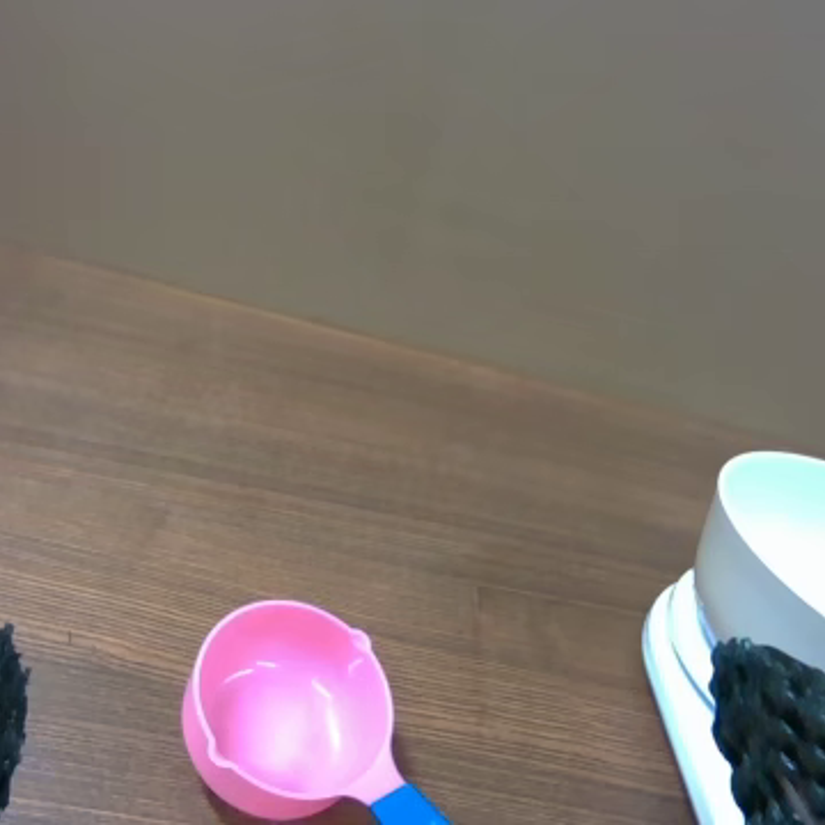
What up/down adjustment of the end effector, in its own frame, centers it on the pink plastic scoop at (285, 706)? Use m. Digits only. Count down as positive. 0.152
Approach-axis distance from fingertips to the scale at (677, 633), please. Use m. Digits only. 0.192
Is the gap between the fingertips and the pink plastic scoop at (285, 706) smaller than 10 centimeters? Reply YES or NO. NO
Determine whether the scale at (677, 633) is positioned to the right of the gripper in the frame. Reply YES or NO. YES
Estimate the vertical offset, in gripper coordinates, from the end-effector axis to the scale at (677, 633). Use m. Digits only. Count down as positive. 0.169
